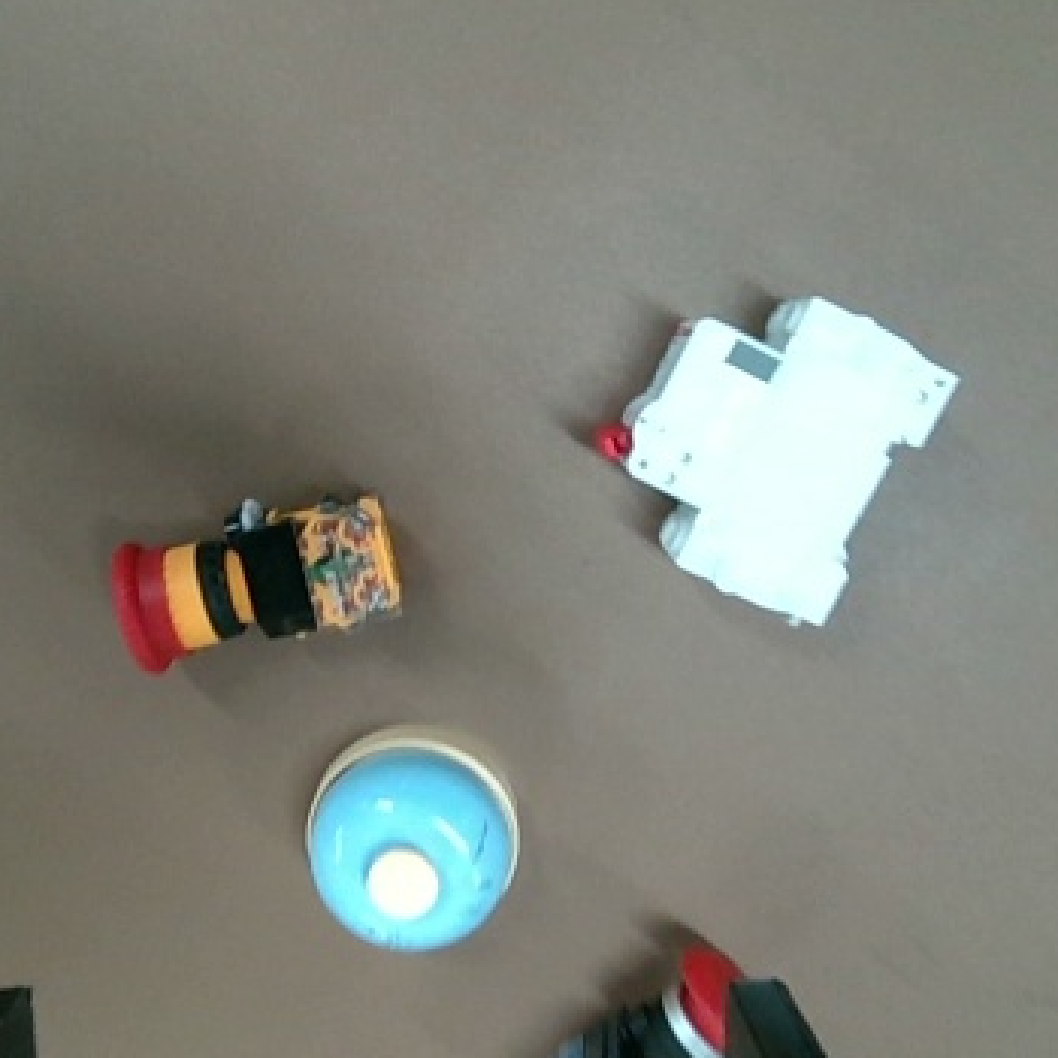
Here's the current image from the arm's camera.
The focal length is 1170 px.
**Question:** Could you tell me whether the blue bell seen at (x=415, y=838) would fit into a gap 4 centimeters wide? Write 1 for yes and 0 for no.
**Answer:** 0

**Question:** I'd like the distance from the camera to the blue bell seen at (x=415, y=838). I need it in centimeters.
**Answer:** I'd say 32.3 centimeters.

